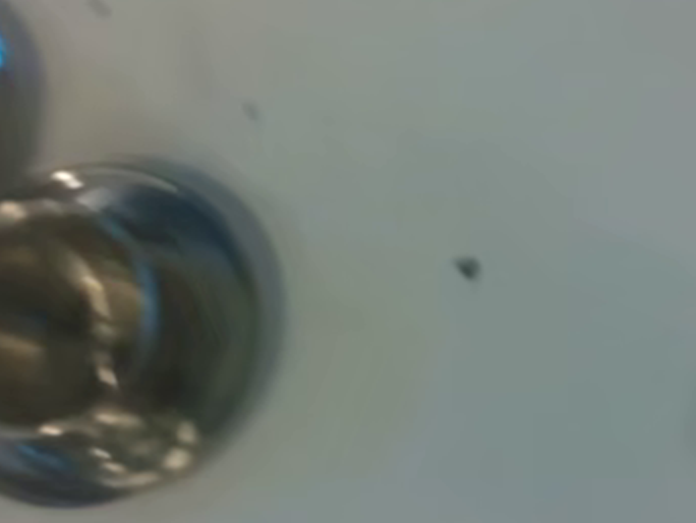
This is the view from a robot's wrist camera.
Estimate the distance between the camera and the surface at (x=151, y=190). A rough figure will do.
Answer: 14 inches
Estimate the distance between the camera and the surface at (x=21, y=106). A rough figure will do.
Answer: 15 inches
Estimate the distance between the camera and the surface at (x=196, y=294). A rough figure will do.
Answer: 13 inches
Estimate the distance between the camera and the surface at (x=475, y=436). A rough figure will do.
Answer: 13 inches
Estimate the distance between the camera and the surface at (x=375, y=129). A rough figure will do.
Answer: 15 inches
Estimate the distance between the camera and the surface at (x=206, y=391). A rough figure will do.
Answer: 13 inches
Guess how far the surface at (x=448, y=23) is from the lens. A rough figure will do.
Answer: 15 inches
Roughly how far is the surface at (x=196, y=294) from the surface at (x=375, y=129) in the actual scene? A rough figure will do.
Answer: 3 inches
